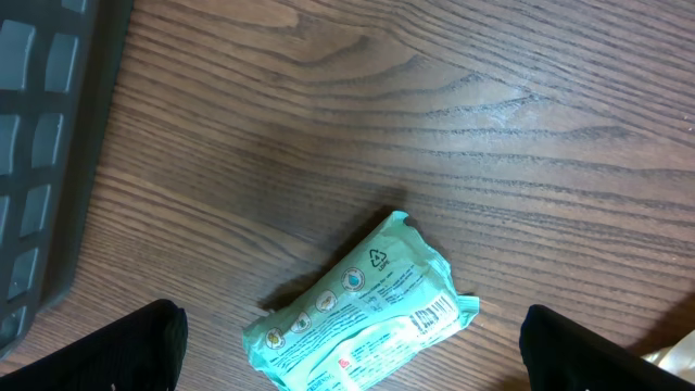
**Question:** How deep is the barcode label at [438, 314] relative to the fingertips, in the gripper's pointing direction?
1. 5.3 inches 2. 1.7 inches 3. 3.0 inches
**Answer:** 3

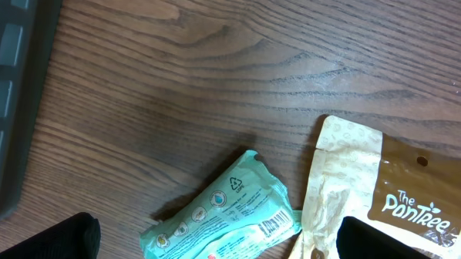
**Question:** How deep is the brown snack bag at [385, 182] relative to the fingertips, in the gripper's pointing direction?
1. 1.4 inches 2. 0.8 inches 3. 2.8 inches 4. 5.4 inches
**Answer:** 3

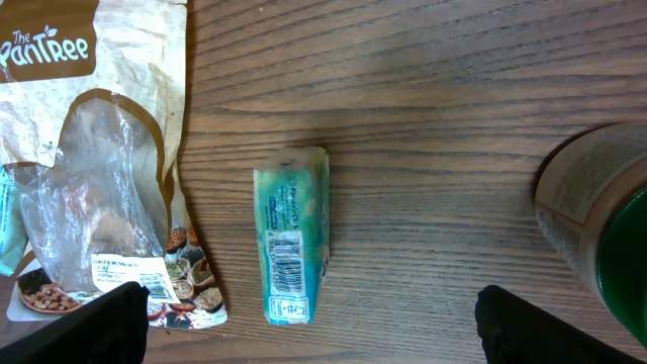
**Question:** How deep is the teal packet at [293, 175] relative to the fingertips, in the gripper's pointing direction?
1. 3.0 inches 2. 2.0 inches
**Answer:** 2

